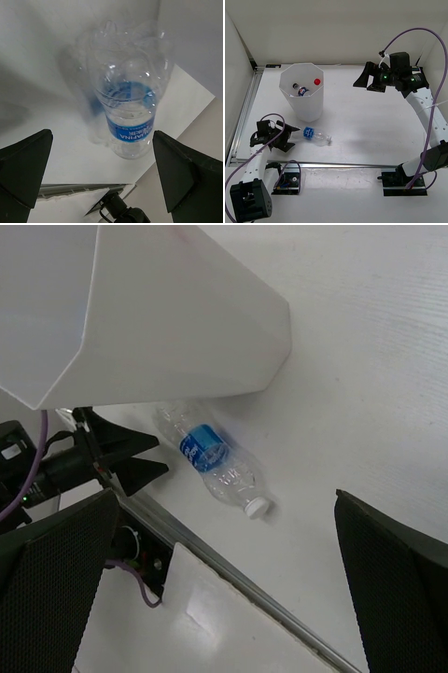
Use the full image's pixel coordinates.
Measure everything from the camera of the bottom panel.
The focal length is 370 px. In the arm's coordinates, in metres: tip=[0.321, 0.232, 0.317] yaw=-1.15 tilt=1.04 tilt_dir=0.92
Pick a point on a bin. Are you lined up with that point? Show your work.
Bin: at (175, 318)
Going straight down, the gripper lands at: (416, 465)
Offset right in the picture ≈ -0.137 m
Offset up in the picture ≈ 0.126 m
Picture right, in the arm's axes = (cos(yaw), sin(yaw)) = (cos(-1.15), sin(-1.15)) = (0.408, -0.913)
Picture up, in the arm's axes = (-sin(yaw), cos(yaw)) = (0.913, 0.408)
Move = offset right · picture right + offset up · picture up = -0.137 · (0.408, -0.913) + 0.126 · (0.913, 0.408) = (0.059, 0.176) m
Goal = tip + move = (0.321, 0.232) + (0.059, 0.176) = (0.380, 0.408) m
Distance to move = √(0.059² + 0.176²) = 0.186 m
Lined up (within 0.02 m)? 0.186 ≥ 0.02, so no
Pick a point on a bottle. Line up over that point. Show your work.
Bottle: at (219, 465)
Going straight down, the gripper lands at: (416, 465)
Offset right in the picture ≈ -0.267 m
Offset up in the picture ≈ -0.009 m
Picture right, in the arm's axes = (cos(yaw), sin(yaw)) = (cos(-1.15), sin(-1.15)) = (0.408, -0.913)
Picture up, in the arm's axes = (-sin(yaw), cos(yaw)) = (0.913, 0.408)
Move = offset right · picture right + offset up · picture up = -0.267 · (0.408, -0.913) + (-0.009) · (0.913, 0.408) = (-0.117, 0.240) m
Goal = tip + move = (0.321, 0.232) + (-0.117, 0.240) = (0.204, 0.472) m
Distance to move = √((-0.117)² + 0.240²) = 0.267 m
Already lined up (within 0.02 m)? 0.267 ≥ 0.02, so no
